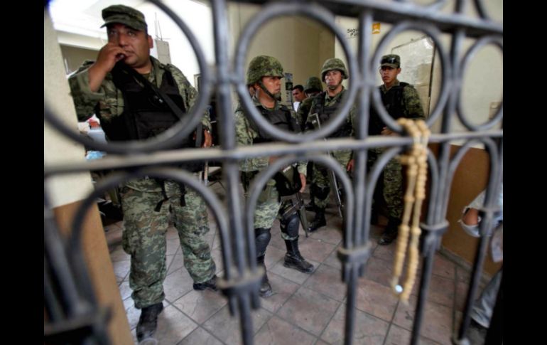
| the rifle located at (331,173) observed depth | 2.46 meters |
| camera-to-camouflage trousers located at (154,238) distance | 1.53 meters |
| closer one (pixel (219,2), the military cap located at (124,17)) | Pixel (219,2) |
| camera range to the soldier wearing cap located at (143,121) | 1.44 meters |
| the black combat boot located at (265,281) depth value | 1.80 meters |
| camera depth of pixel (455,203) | 1.90 meters |
